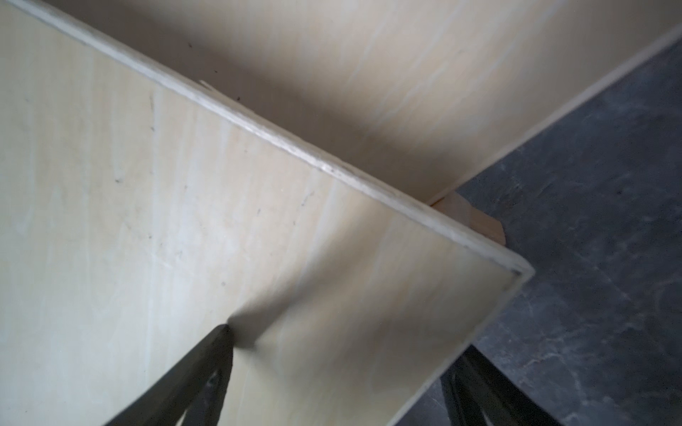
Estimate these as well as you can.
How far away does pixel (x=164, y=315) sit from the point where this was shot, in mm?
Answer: Somewhere near 101 mm.
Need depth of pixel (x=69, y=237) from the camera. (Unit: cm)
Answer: I'd say 10.1 cm.
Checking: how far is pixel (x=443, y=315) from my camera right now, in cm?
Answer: The camera is 7.1 cm from pixel (x=443, y=315).
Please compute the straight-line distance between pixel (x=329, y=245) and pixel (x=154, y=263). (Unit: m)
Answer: I'd say 0.073 m.
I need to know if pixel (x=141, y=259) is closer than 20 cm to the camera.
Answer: yes
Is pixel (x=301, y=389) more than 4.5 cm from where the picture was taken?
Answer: yes
